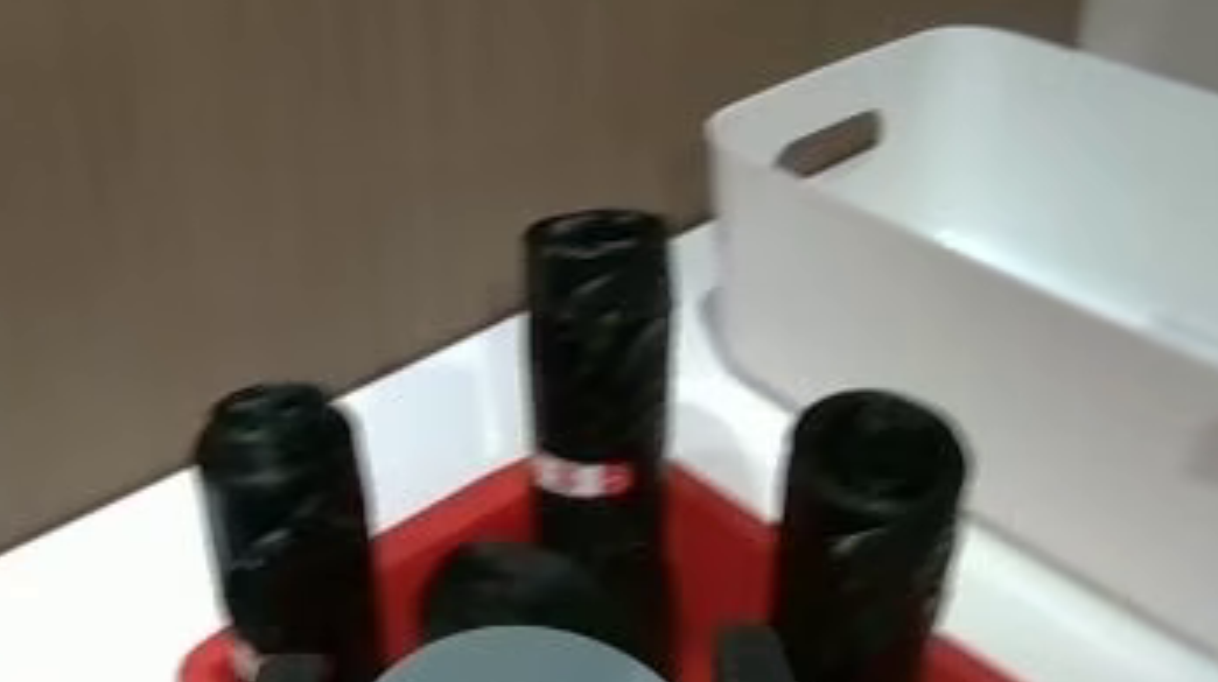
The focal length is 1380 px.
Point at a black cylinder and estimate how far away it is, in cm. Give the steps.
Position in the image: (873, 463)
Edges: (777, 555), (943, 582)
Apparent span = √((943 − 777)² + (582 − 555)²) = 168 px
True span ≈ 3.8 cm
Distance from the camera = focal length × true span / apparent span = 1380 × 3.8 / 168 = 31.2 cm
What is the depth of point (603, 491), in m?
0.421
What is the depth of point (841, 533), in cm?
30.6
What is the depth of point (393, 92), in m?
0.581
